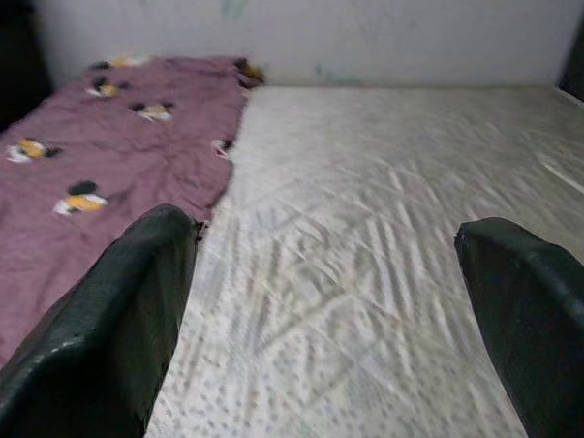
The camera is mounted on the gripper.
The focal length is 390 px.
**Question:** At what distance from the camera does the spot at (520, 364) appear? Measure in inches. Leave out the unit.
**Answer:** 3.0

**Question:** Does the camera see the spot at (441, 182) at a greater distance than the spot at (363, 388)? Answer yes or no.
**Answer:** Yes

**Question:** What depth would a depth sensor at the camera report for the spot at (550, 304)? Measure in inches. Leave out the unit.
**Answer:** 2.6

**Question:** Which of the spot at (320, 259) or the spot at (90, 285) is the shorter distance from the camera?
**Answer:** spot at (90, 285)

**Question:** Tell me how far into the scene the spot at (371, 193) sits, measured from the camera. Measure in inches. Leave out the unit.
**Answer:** 33.3

